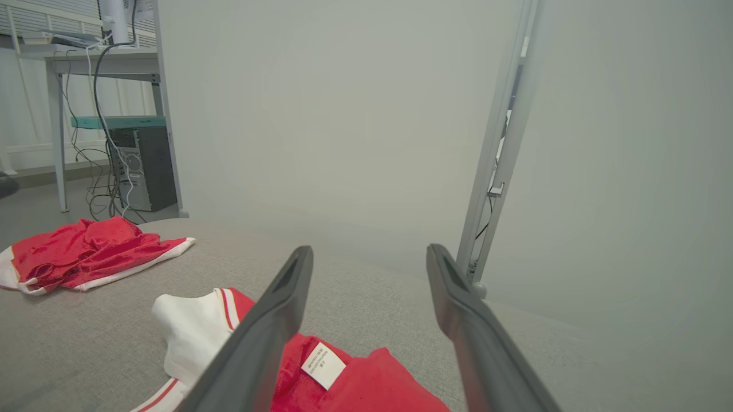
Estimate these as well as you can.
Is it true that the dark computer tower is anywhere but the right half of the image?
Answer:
yes
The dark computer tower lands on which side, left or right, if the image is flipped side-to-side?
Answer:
right
